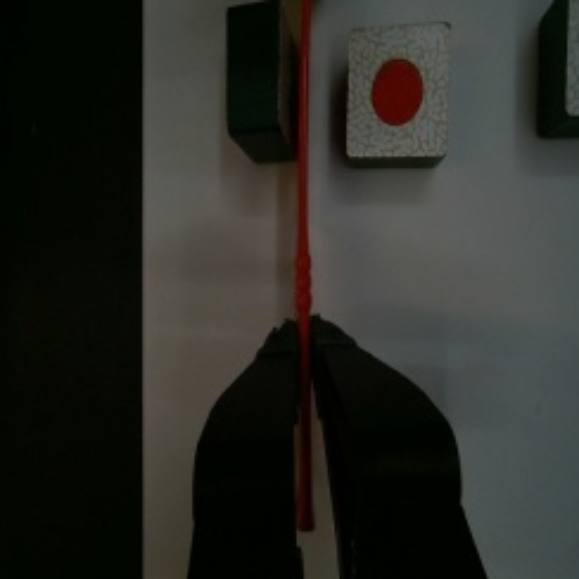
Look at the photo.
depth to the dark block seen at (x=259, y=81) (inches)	5
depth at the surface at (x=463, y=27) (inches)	6
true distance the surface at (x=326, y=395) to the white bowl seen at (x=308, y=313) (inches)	not in frame
